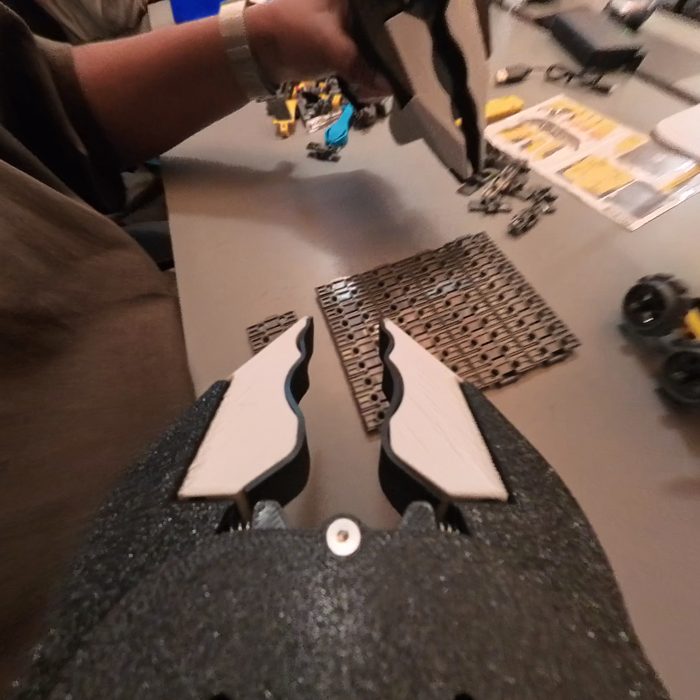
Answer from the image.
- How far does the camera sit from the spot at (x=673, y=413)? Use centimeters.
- Approx. 18.0 cm.
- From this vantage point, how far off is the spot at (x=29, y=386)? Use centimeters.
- Approx. 15.5 cm.
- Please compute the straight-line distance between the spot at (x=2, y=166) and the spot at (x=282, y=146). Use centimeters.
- Approx. 24.2 cm.
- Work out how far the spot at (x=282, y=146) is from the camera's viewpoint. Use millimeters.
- Approx. 341 mm.
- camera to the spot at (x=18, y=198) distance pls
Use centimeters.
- Approx. 18.8 cm.
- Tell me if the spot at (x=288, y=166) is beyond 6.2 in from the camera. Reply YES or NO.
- YES.
